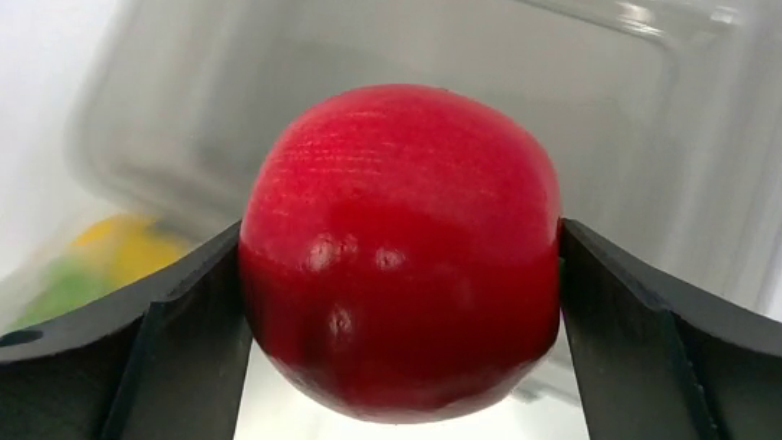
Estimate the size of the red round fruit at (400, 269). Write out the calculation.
Real span ≈ 6.9 cm
Endpoints: (400, 85), (400, 419)
Span in pixels = 419 − 85 = 334 px
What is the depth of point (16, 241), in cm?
45.7
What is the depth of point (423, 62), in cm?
42.8
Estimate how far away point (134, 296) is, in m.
0.093
